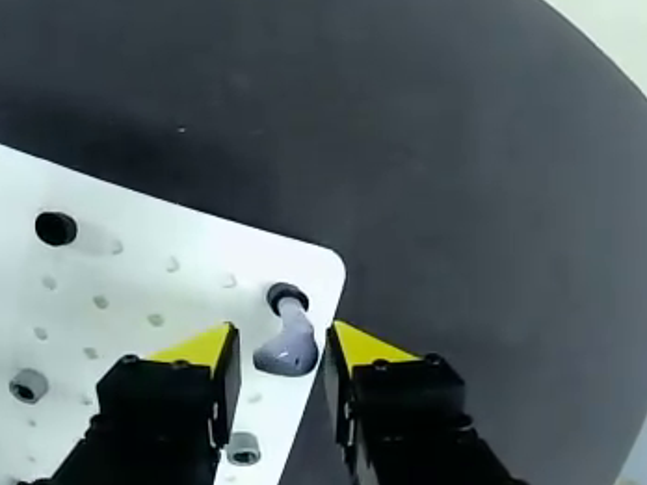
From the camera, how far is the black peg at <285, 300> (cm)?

12.2 cm.

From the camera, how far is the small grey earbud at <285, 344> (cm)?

10.0 cm.

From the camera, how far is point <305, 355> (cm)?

10.0 cm.

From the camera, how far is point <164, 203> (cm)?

12.2 cm.

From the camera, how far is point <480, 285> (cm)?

17.1 cm.

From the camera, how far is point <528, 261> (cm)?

18.0 cm.

